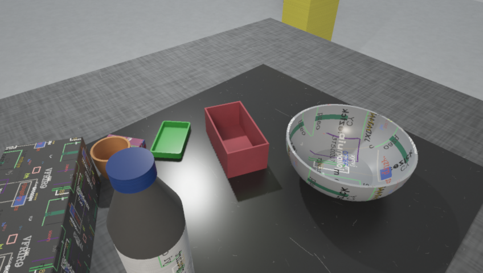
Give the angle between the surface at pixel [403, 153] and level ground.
Approx. 74°
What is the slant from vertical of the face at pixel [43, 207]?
Approx. 90°
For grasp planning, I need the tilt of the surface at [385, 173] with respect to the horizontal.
Approx. 44°
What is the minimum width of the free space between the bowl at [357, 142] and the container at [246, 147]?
Approx. 22 millimeters
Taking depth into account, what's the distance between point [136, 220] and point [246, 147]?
Approx. 278 millimeters
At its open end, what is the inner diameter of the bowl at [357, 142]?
Approx. 154 millimeters
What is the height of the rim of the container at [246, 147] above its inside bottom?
Approx. 44 millimeters
